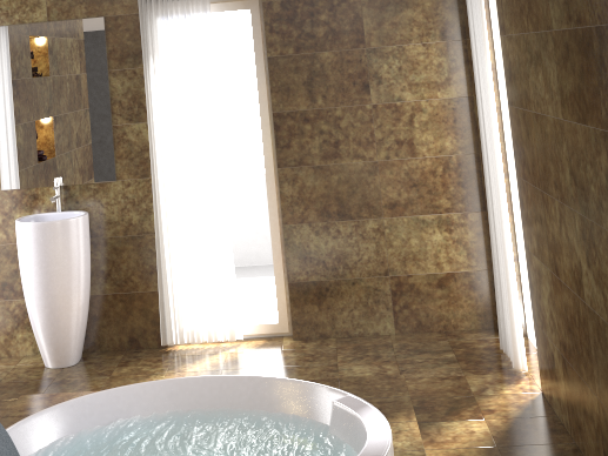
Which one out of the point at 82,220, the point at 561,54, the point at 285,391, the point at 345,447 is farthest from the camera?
the point at 82,220

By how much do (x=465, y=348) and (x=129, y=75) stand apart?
2616 millimetres

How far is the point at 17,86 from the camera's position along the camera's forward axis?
6.58 metres

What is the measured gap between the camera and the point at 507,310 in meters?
6.01

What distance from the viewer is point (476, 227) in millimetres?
6692

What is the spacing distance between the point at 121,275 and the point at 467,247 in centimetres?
220

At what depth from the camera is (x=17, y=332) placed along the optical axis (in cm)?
685

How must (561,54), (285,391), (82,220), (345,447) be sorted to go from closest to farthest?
(561,54)
(345,447)
(285,391)
(82,220)

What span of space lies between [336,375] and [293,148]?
141 cm

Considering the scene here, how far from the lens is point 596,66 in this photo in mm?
3588

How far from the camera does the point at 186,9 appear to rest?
6.46 metres

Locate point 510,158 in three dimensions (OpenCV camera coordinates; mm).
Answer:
(1245, -432, 6388)

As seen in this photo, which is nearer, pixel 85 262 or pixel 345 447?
pixel 345 447

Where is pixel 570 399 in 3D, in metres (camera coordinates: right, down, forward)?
(1.14, 0.70, 4.90)

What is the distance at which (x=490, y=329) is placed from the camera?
6779mm

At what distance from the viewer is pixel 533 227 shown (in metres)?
5.18

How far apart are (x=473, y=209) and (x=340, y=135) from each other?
3.06 ft

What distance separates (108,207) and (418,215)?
1975mm

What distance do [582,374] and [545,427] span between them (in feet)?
2.10

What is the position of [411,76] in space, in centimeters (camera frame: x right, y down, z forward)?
(69, -95, 654)

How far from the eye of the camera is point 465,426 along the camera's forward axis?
17.1 ft

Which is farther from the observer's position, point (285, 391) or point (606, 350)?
point (285, 391)

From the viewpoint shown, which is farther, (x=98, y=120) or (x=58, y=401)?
(x=98, y=120)
